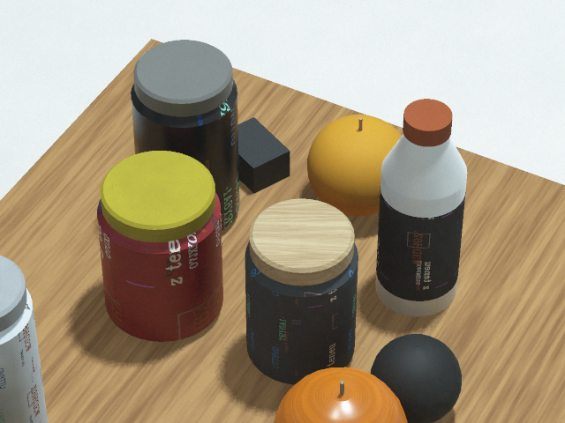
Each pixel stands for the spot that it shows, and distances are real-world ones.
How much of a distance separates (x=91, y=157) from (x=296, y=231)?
25.7 centimetres

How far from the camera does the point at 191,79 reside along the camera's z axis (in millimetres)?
1263

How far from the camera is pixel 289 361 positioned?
122.4 cm

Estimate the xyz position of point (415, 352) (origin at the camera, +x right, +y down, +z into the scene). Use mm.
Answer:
(81, 85, 1191)

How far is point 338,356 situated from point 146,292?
0.128m

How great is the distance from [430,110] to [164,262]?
0.189 meters

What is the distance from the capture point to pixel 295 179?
1.383 meters

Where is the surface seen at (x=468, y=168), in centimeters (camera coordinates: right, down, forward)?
(13.2, -3.0, 139.1)

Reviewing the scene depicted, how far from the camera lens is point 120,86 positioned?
145.5cm

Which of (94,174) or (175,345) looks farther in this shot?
(94,174)

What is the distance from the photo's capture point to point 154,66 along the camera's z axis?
4.175 feet

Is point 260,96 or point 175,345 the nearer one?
point 175,345

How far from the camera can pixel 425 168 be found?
1207 mm

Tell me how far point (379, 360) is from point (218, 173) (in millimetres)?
183

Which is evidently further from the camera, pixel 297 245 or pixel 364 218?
pixel 364 218

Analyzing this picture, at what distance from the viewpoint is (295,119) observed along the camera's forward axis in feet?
4.688

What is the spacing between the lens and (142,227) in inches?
47.19
